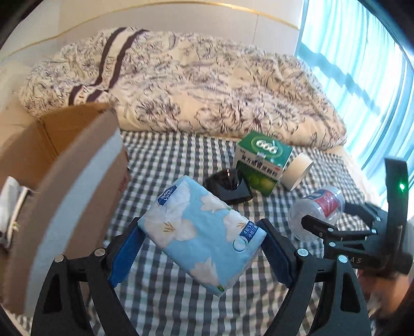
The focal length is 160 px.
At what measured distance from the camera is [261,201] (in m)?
0.274

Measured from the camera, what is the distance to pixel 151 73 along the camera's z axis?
0.482 meters

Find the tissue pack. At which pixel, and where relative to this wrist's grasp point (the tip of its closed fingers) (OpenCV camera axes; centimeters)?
(201, 232), offset (0.1, -0.1, -3.9)

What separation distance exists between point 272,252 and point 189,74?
22.13 inches

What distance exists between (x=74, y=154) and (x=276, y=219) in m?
0.303

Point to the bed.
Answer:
[181, 160]

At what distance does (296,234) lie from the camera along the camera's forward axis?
7.36 inches

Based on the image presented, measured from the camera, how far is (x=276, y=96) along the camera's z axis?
436 mm

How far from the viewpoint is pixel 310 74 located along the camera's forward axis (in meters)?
0.511

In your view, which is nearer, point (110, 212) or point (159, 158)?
point (110, 212)

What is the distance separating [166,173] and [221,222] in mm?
227

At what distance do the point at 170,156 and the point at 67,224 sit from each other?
253mm

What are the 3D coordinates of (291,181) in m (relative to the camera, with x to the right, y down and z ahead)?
(0.171, 0.008, 0.267)

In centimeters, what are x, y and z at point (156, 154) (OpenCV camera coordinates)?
(-9.5, -4.9, 33.6)

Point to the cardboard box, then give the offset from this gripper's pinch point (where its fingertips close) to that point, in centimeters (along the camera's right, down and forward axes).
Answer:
(65,168), offset (-12.2, -4.3, -2.5)

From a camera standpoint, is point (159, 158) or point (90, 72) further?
point (90, 72)

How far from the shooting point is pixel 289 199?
0.929 feet

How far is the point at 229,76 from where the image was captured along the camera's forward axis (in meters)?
0.472

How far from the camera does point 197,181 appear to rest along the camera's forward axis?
0.978 feet

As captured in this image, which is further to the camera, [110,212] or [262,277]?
[110,212]
